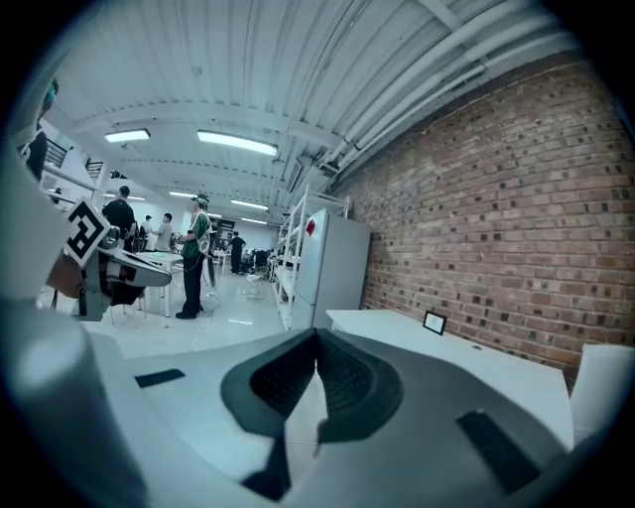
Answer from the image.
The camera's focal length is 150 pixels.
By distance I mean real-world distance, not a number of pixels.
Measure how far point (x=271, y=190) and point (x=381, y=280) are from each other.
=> around 3.97 m
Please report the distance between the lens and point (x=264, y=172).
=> around 3.25 m
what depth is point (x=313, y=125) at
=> around 1.77 m
